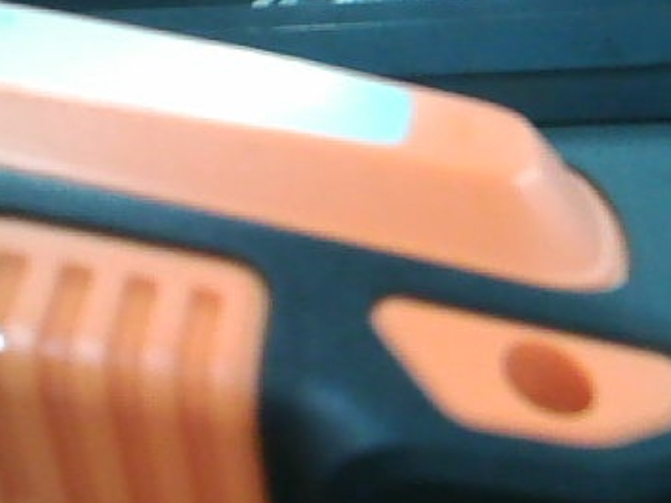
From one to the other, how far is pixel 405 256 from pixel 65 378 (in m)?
0.026

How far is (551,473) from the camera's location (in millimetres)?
68

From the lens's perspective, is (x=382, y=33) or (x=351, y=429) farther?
(x=382, y=33)

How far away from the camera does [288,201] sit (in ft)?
0.244

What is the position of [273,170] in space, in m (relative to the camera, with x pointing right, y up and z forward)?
(-0.005, 0.007, 0.076)

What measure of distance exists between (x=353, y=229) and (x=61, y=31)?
4.5 centimetres

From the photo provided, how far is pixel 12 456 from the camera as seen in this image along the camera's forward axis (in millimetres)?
66

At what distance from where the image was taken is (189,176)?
0.244ft

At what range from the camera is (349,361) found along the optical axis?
6.5 cm

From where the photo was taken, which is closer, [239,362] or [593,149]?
[239,362]

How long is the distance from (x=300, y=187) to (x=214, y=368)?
0.061 ft

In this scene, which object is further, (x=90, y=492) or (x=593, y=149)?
(x=593, y=149)

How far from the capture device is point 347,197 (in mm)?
75

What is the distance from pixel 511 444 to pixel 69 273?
0.107 ft

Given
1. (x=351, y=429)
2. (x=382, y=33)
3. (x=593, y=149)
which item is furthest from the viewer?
(x=382, y=33)

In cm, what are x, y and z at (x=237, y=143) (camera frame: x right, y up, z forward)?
(-0.8, 0.9, 7.7)

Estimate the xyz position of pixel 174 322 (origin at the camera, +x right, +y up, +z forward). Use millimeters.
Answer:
(-11, -5, 66)

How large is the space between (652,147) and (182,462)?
0.608 m

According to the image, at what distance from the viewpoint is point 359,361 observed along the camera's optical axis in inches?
2.56

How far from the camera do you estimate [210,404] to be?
63 mm

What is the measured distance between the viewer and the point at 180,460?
65 mm

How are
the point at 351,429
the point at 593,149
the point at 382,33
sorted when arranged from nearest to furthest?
1. the point at 351,429
2. the point at 593,149
3. the point at 382,33

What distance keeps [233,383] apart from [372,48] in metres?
0.643
